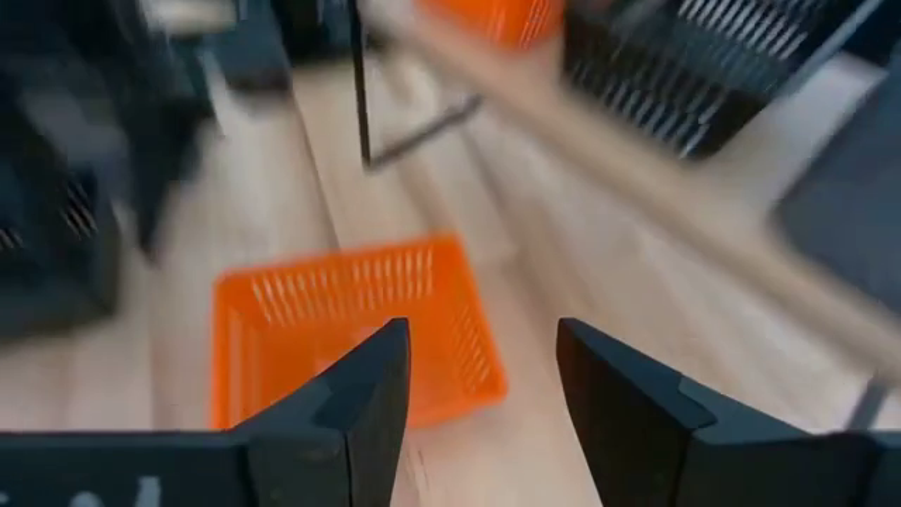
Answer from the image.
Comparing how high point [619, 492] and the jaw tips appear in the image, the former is lower.
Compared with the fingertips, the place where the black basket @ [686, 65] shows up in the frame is higher.
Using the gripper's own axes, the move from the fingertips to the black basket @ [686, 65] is 3.5 inches right, 2.5 inches up and 4.3 inches forward.
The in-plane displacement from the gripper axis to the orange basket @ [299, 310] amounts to 4.4 inches left and 3.4 inches down.
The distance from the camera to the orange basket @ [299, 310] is 12.0 inches.
